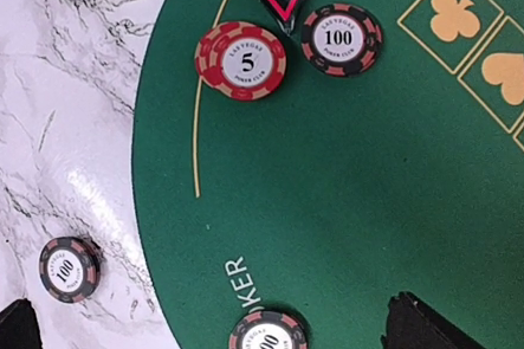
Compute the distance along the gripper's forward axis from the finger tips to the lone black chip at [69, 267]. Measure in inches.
3.9
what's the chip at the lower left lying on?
it's lying on the marble-look surface, off the mat.
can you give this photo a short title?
poker chips on and off the mat
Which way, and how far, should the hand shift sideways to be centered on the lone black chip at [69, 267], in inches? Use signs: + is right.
-3.3
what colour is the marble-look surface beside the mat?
white with grey veins
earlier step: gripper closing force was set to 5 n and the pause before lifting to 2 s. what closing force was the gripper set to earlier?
the gripper's closing force was set to 5 n.
